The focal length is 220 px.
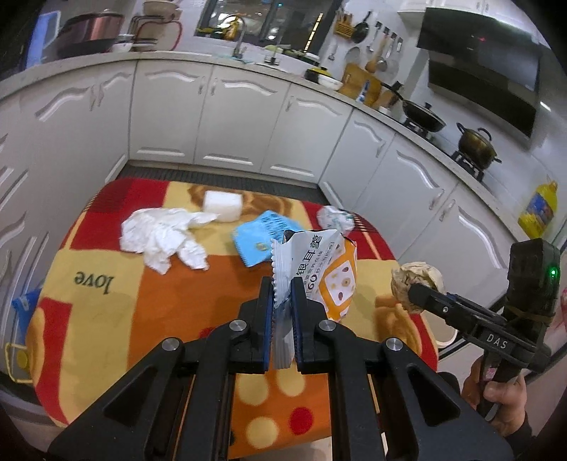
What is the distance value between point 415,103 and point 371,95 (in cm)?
50.4

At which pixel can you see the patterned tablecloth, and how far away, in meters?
[117, 319], 0.168 meters

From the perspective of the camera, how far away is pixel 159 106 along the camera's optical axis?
955mm

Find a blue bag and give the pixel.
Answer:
(23,312)

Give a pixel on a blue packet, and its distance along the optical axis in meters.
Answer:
(262,238), 0.279 meters

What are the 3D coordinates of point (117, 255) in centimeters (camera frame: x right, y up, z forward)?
(-20.6, -3.0, 22.0)

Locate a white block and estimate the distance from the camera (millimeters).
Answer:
(223,204), 313 millimeters

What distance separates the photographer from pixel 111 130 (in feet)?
2.429

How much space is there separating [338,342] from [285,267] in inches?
2.04

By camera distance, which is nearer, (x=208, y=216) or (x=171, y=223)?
(x=171, y=223)

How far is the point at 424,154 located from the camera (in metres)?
0.782

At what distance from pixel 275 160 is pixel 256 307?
4.679 feet

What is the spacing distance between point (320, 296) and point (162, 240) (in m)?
0.187

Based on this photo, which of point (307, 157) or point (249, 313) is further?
point (307, 157)

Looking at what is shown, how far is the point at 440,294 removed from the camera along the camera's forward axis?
0.470 ft

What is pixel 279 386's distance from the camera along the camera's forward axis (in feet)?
0.586

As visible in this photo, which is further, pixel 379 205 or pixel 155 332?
pixel 379 205

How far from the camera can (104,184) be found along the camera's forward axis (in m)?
0.805

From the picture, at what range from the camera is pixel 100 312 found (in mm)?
163

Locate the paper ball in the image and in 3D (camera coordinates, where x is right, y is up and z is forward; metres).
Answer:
(416, 278), at (0.121, -0.041, 0.163)

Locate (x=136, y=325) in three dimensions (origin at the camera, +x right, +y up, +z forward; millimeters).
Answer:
(-149, -96, 175)

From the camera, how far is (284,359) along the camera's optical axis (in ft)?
0.361
